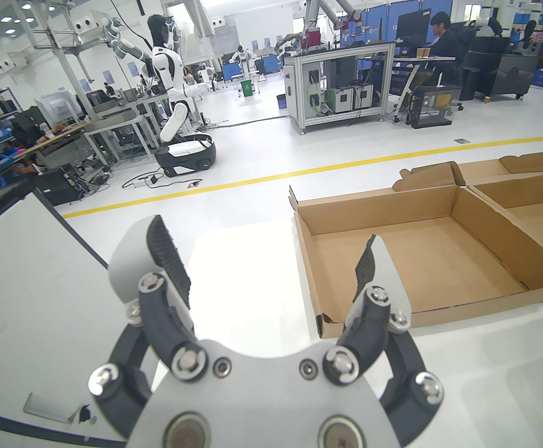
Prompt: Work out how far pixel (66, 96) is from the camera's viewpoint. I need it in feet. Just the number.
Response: 10

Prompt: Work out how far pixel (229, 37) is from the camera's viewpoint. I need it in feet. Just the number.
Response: 17

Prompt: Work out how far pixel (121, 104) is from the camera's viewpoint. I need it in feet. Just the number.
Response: 11

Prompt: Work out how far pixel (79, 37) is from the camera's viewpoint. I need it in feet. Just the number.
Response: 9

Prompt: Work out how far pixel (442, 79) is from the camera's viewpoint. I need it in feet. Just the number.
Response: 8

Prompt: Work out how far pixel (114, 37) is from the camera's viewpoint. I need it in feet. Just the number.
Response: 8

